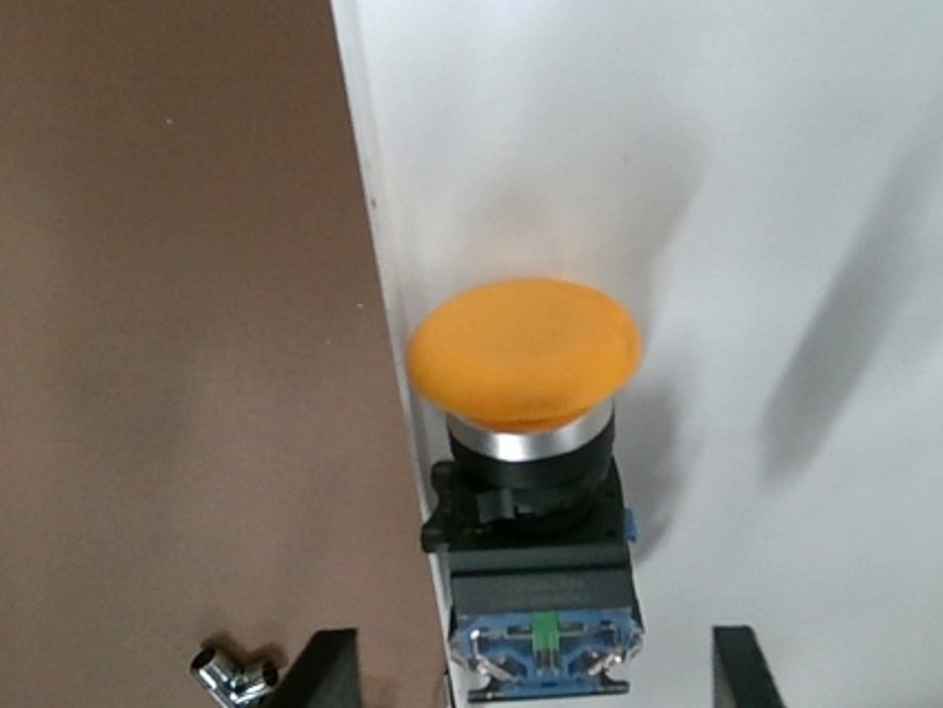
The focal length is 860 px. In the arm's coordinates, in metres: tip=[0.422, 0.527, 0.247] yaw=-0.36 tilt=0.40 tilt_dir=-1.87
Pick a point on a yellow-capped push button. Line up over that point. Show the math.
Yellow-capped push button: pixel (513, 356)
Going straight down, the gripper lands at: (539, 421)
Offset right in the image ≈ -0.007 m
Offset up in the image ≈ 0.015 m
Image right, in the arm's axes = (cos(yaw), sin(yaw)) = (cos(-0.36), sin(-0.36)) = (0.936, -0.352)
Image up, in the arm's axes = (-sin(yaw), cos(yaw)) = (0.352, 0.936)
Move = offset right · image right + offset up · image up = -0.007 · (0.936, -0.352) + 0.015 · (0.352, 0.936) = (-0.001, 0.017) m
Target = tip + move = (0.422, 0.527) + (-0.001, 0.017) = (0.421, 0.544) m
Length of the move = √((-0.001)² + 0.017²) = 0.017 m
Lined up to begin with (within 0.02 m)? 0.017 < 0.02, so yes
